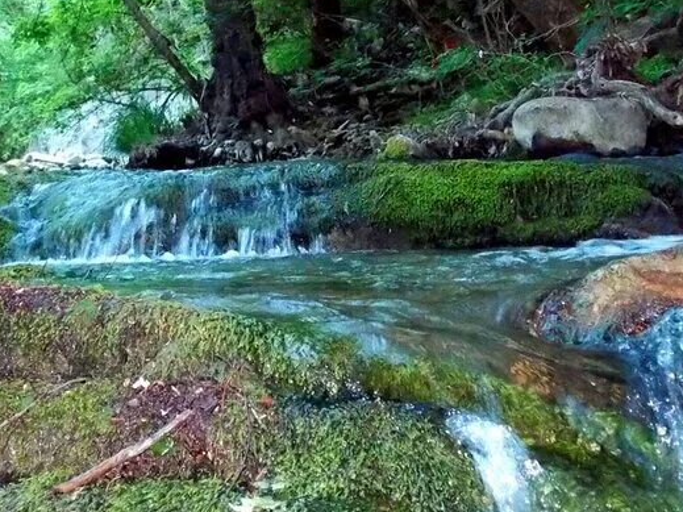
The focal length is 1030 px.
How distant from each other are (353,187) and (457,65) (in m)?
2.98

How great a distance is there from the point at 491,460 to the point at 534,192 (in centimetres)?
468

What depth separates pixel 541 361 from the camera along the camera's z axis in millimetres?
4166

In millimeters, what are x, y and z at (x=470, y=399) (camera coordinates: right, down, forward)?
(473, 523, 3857)

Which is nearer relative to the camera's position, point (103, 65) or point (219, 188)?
point (219, 188)

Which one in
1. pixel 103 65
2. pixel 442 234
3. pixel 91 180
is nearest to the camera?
pixel 442 234

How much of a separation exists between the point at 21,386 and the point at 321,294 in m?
2.25

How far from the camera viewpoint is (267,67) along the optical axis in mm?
13122

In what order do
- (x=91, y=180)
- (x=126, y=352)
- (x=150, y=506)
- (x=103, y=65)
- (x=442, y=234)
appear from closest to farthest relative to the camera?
(x=150, y=506), (x=126, y=352), (x=442, y=234), (x=91, y=180), (x=103, y=65)

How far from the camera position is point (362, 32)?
13.9 m

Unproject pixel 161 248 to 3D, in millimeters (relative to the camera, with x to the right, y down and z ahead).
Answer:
(-1537, -73, 8712)

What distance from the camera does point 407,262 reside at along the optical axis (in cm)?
717

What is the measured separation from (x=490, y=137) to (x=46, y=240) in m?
4.30

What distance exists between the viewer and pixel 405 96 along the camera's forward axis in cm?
1286

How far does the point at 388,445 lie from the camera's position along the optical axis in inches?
141

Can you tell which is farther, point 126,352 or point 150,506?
point 126,352

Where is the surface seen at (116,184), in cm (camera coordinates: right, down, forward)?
(-210, -66, 946)

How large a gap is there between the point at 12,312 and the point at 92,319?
0.36 m

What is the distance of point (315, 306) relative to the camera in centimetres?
518

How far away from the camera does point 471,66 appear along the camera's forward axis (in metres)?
11.7

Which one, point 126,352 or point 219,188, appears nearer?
point 126,352

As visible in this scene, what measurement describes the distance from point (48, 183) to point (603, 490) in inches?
309

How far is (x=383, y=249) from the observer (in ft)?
26.2
